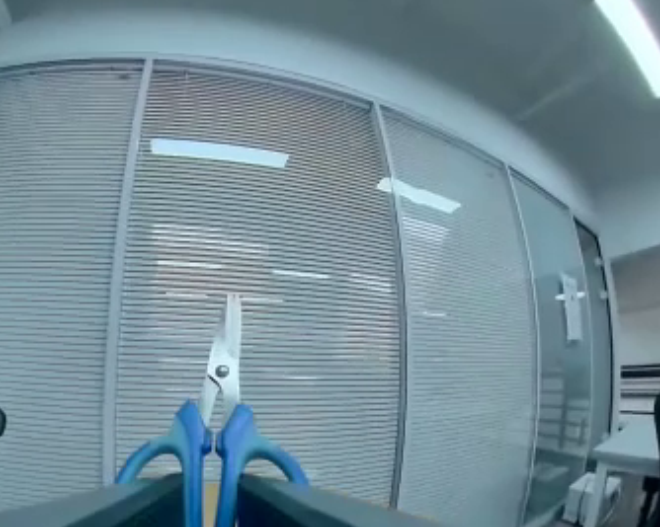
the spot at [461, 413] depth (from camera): 1.33 meters
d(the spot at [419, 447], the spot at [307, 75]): 1.77 meters
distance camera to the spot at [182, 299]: 0.87 meters
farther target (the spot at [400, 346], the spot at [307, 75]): the spot at [307, 75]
